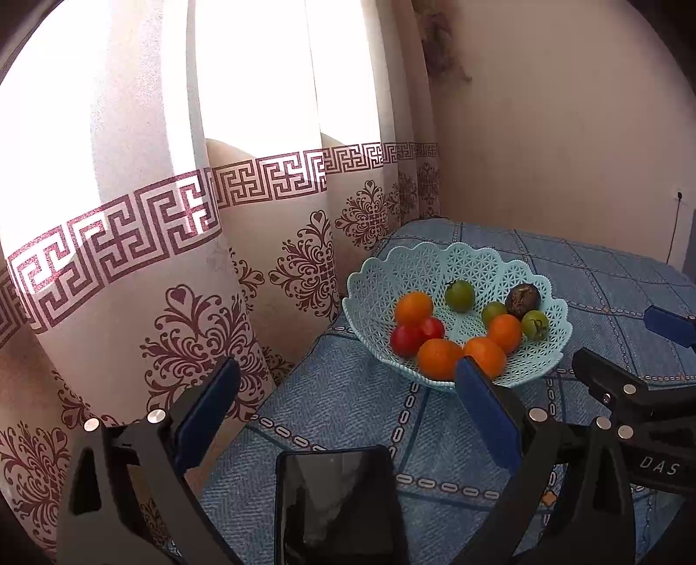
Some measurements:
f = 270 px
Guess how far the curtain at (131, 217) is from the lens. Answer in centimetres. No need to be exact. 12
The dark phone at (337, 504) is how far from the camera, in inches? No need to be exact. 5
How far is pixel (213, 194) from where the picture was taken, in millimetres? 167
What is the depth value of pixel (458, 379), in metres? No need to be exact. 0.11
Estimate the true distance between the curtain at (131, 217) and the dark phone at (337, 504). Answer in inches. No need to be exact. 9
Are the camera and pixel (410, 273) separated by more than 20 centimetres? Yes.
